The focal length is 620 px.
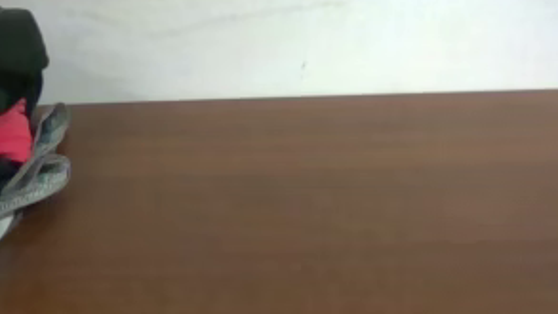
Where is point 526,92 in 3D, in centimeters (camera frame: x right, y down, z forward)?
(24.6, -6.5, 67.5)

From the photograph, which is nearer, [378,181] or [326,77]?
[378,181]

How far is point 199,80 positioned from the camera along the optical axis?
0.615 meters

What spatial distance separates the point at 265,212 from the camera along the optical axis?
44.9cm

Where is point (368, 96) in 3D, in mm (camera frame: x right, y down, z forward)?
(87, -61, 649)

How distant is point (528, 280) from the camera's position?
1.316ft

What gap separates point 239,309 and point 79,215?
0.147m

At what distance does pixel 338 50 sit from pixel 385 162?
152mm

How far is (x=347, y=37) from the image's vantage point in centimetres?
62.0

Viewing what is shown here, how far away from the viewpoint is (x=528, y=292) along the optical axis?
39.0 cm

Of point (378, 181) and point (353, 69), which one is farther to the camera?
point (353, 69)

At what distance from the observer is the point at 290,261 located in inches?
15.78

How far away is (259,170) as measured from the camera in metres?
0.502

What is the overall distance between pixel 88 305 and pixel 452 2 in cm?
45.2

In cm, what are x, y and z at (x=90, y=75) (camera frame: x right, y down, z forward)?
(-18.6, -8.1, 59.2)

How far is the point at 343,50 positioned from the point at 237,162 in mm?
186

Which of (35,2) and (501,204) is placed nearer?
(501,204)

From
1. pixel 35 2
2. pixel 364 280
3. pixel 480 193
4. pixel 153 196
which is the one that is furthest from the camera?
pixel 35 2

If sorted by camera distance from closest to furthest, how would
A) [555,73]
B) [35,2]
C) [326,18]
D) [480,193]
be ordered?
1. [480,193]
2. [35,2]
3. [326,18]
4. [555,73]

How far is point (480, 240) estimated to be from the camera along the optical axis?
0.435 meters

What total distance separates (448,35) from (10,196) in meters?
0.445

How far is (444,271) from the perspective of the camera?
1.321 ft

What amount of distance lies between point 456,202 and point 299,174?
116 millimetres
